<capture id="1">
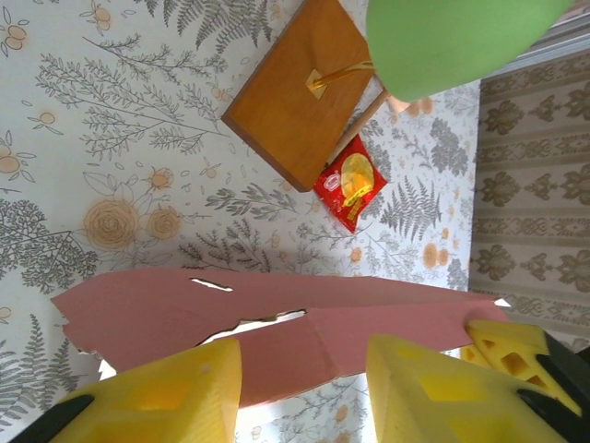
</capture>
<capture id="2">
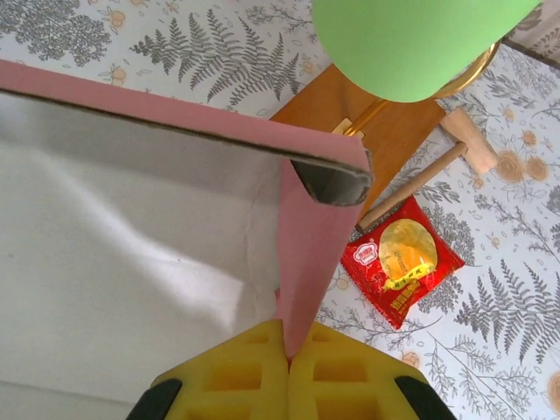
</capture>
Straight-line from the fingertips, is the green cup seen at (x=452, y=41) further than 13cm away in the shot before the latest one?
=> yes
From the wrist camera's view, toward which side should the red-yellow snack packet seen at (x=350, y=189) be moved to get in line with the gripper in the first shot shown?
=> left
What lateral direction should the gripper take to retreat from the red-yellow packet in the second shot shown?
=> left
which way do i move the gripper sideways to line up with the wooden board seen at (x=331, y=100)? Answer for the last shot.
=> right
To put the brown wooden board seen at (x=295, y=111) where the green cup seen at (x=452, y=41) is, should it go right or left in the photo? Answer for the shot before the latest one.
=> right
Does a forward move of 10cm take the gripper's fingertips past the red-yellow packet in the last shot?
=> no
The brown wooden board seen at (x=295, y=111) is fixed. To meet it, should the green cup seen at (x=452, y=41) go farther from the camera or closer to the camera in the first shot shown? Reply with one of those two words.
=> farther
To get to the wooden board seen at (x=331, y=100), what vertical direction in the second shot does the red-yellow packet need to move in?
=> up
